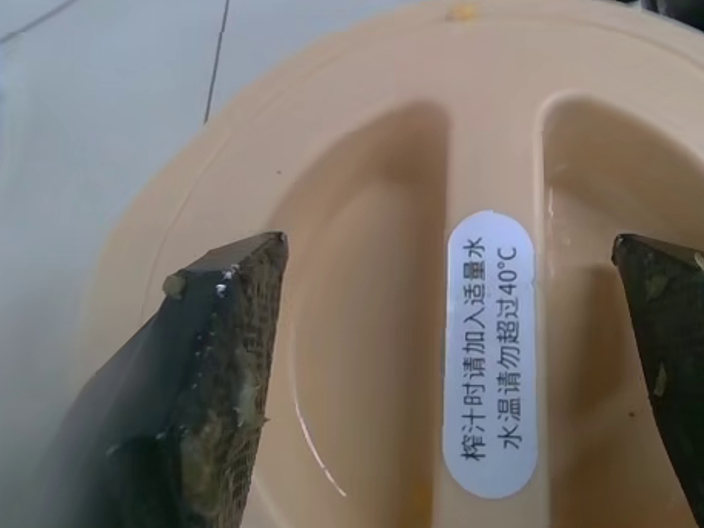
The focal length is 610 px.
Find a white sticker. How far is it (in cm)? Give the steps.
Location: (490, 354)
Edges: (490, 211), (490, 497)
Apparent span = 497 - 211 = 286 px
True span ≈ 4.2 cm
Distance from the camera = focal length · true span / apparent span = 610 · 4.2 / 286 = 9.0 cm
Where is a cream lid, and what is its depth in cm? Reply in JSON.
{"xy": [519, 296], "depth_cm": 9.0}
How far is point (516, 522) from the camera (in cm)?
8.0
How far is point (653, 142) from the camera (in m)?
0.107
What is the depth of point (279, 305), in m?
0.105
